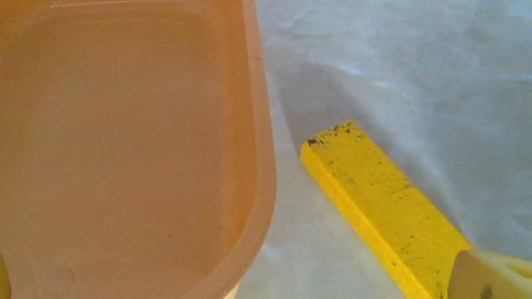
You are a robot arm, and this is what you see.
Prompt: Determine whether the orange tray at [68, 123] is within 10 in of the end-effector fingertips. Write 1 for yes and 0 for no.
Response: 1

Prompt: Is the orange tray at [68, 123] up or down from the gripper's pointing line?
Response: down

